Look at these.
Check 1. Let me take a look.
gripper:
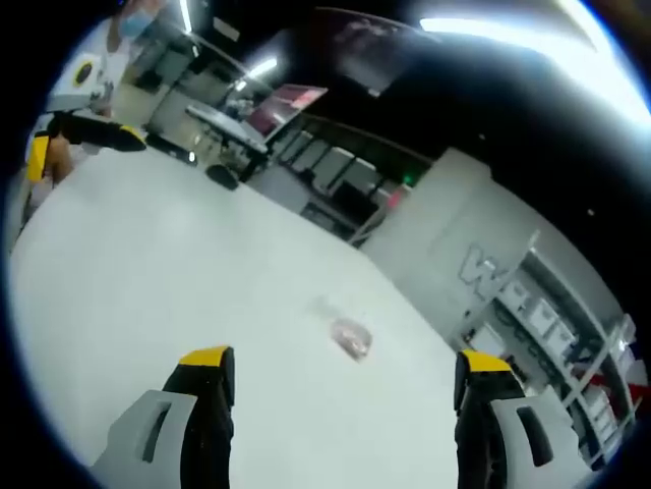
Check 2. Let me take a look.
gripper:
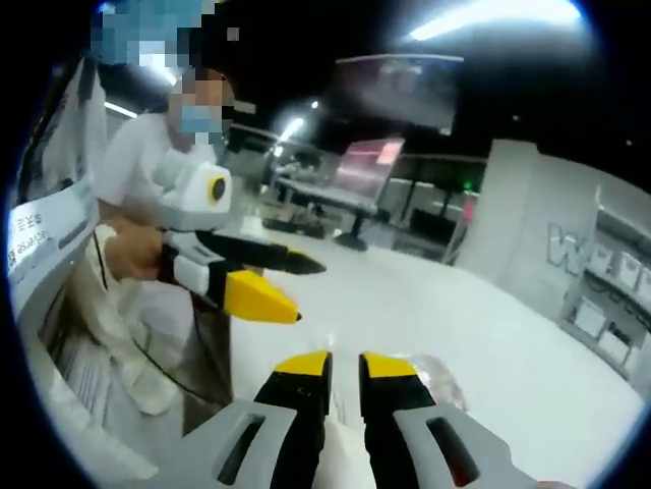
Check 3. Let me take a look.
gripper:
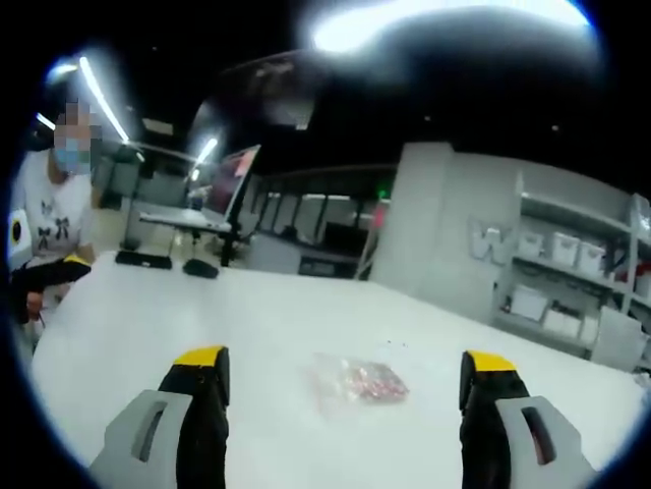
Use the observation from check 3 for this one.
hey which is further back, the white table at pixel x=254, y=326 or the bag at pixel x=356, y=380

The white table is more distant.

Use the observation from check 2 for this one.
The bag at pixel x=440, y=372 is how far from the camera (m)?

Looks like 0.19 m.

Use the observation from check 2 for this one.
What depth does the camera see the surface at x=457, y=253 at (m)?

The surface at x=457, y=253 sits about 3.03 m away.

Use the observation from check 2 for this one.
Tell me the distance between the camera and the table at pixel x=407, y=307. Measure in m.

The table at pixel x=407, y=307 sits about 0.35 m away.

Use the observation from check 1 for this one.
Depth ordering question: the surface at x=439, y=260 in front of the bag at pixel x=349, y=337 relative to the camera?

no

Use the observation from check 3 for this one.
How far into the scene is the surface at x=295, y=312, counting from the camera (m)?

It's roughly 0.46 m from the lens.

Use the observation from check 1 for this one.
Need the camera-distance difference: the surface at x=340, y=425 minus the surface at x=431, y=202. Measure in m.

Estimated -2.87 m.

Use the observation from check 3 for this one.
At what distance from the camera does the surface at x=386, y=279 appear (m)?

That's 2.99 m.

